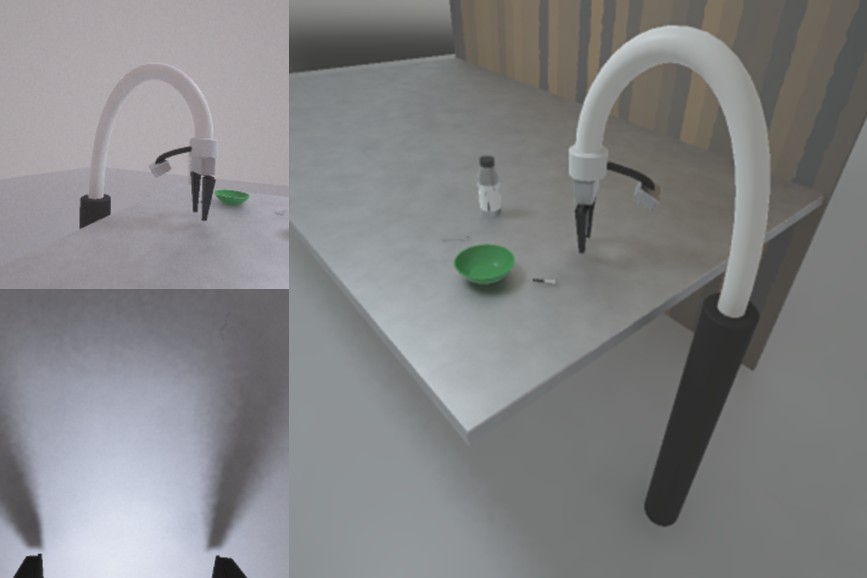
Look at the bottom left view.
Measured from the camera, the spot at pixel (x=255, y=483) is 5 inches away.
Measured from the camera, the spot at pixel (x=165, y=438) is 5 inches away.
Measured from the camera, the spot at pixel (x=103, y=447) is 5 inches away.
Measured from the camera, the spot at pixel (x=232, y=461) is 5 inches away.
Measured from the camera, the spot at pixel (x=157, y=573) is 6 inches away.
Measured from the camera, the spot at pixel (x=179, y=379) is 5 inches away.
